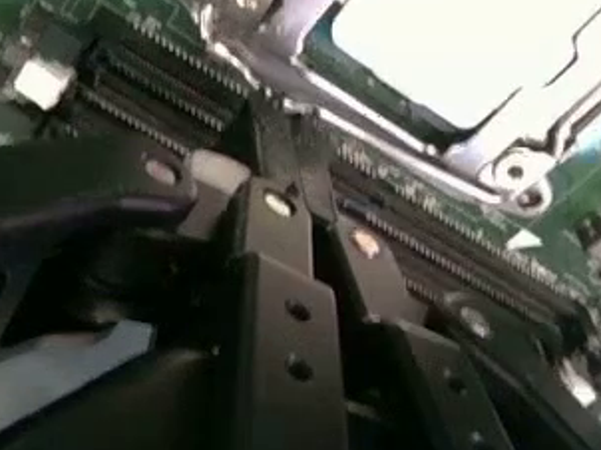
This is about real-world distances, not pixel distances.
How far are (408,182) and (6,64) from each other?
0.302 feet

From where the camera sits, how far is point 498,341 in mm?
118

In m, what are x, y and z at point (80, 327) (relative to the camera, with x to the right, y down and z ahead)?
(-0.031, 0.014, 0.108)

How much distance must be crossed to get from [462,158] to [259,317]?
9.5cm

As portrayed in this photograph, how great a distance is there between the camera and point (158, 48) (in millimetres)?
158

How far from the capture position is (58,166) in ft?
0.32

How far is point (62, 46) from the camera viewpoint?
140 millimetres

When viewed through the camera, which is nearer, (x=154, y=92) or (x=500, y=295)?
(x=154, y=92)

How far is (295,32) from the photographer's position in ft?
0.50

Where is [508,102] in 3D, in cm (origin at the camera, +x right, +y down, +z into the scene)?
(4.1, -2.5, 16.3)

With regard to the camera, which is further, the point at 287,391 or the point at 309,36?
the point at 309,36

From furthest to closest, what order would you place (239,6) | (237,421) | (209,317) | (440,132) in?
(440,132) → (239,6) → (209,317) → (237,421)

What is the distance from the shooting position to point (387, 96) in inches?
6.52

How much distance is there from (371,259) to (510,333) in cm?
2.3

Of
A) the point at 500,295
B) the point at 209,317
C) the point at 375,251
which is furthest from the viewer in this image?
the point at 500,295

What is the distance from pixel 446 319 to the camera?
11.8 cm

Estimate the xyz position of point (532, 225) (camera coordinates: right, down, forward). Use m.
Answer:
(0.054, 0.000, 0.191)

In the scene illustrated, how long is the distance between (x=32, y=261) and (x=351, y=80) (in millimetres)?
89

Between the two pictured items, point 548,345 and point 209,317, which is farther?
point 548,345

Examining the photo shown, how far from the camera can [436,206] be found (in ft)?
0.61

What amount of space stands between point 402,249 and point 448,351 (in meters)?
0.09

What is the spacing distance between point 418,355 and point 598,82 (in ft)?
0.30

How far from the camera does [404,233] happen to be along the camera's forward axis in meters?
0.19
